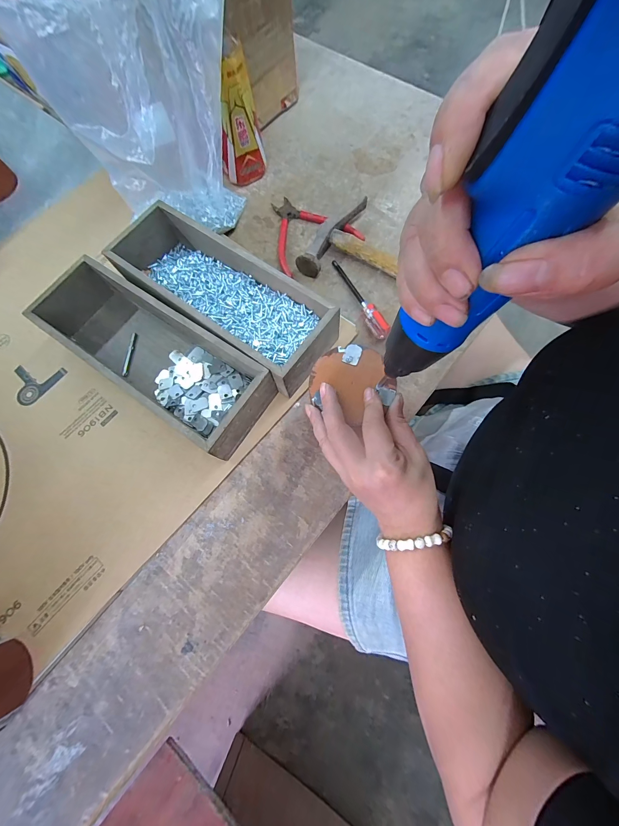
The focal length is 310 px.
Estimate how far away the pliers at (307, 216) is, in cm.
44.4
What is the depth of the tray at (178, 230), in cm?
37.4
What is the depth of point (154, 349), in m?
0.320
